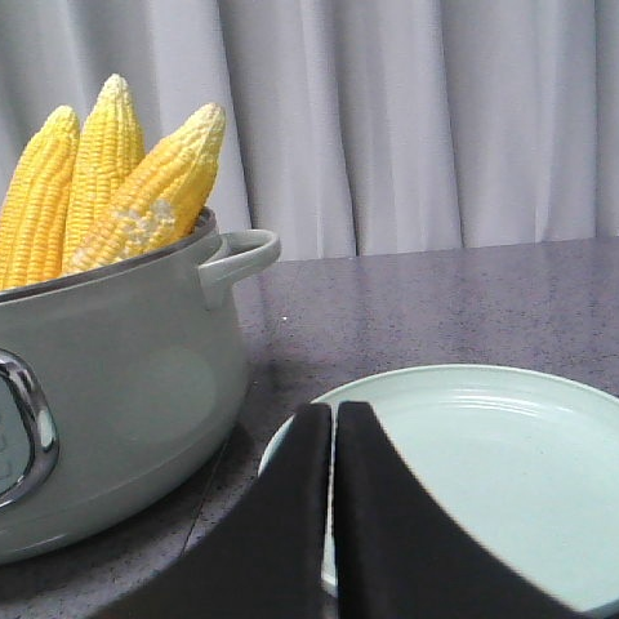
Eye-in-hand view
### Determine where the corn lies with respect to the gripper's fingertips, reporting x, y, z in cm with camera axes x right, y down, z forward.
[-19.4, -5.3, 28.1]

